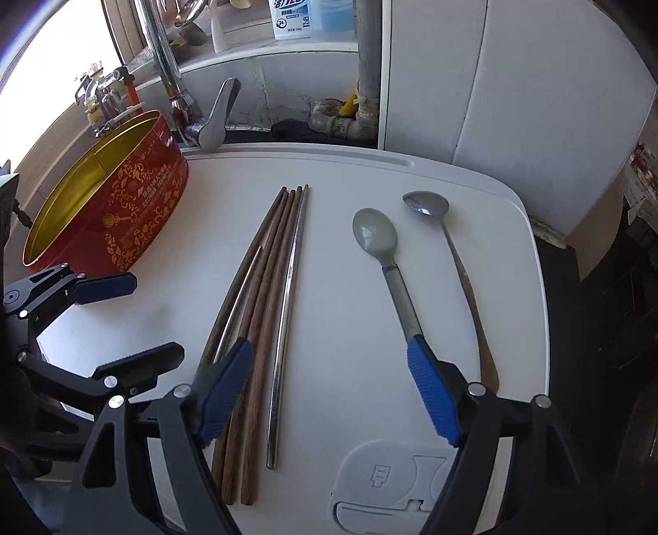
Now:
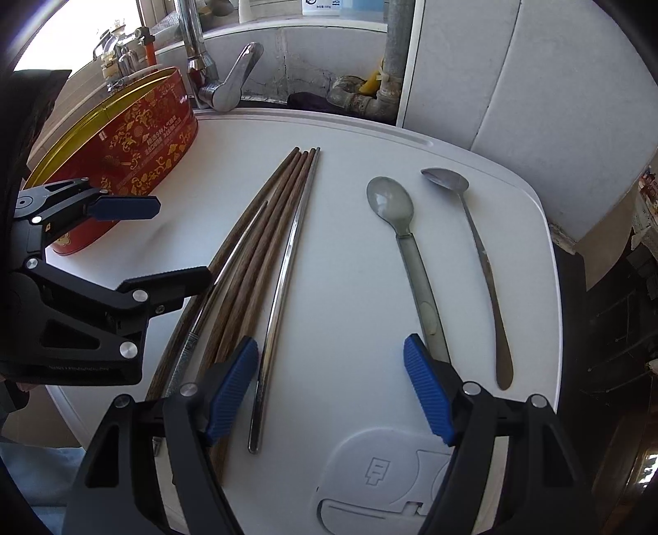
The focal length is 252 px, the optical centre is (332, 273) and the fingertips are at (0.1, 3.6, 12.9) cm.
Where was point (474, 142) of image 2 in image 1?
[455, 155]
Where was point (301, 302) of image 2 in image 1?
[302, 340]
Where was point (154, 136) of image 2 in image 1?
[148, 188]
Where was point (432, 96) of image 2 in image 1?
[409, 114]
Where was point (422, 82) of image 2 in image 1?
[398, 102]
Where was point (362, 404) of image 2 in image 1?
[364, 420]
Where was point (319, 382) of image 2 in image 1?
[325, 405]
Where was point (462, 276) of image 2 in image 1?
[445, 299]
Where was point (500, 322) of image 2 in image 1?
[483, 339]
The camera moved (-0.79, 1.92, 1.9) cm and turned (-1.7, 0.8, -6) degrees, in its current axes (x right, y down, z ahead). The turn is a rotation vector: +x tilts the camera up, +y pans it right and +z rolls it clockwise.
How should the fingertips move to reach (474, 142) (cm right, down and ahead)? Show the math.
Same point in image 1: (455, 155)
Lens distortion: too large to triangulate
Depth by eye ≈ 22.3 cm
Right of the camera ≈ 16.1 cm
Down from the camera ≈ -14.8 cm
Offset = (right, down, depth) - fingertips = (16.1, -14.8, 22.3) - (0.1, 3.6, 12.9) = (16.0, -18.4, 9.4) cm
Between the fingers? no
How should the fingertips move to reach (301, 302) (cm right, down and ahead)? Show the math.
Same point in image 1: (302, 340)
Lens distortion: small
Corrected for the turn = (302, 340) rotated by (1.7, -0.8, 6) degrees = (292, 329)
Disparity in y = 329 - 302 = 27 px
Pixels from centre = 329 - 273 = 56 px
Depth = (focal length · move down - pixels from centre · move ahead) / disparity = (252 · 1.92 - 56 · 1.9) / 27 = (483.84 - 106.4) / 27 = 377.44 / 27 = 14.0 cm
Right of the camera = (x - centre x) · depth / focal length = (301 - 332) · 14.0 / 252 = -1.7 cm
Down from the camera = (y - centre y) · depth / focal length = (302 - 273) · 14.0 / 252 = 1.6 cm
Offset = (right, down, depth) - fingertips = (-1.7, 1.6, 14.0) - (0.1, 3.6, 12.9) = (-1.8, -2.0, 1.1) cm
Between the fingers? no
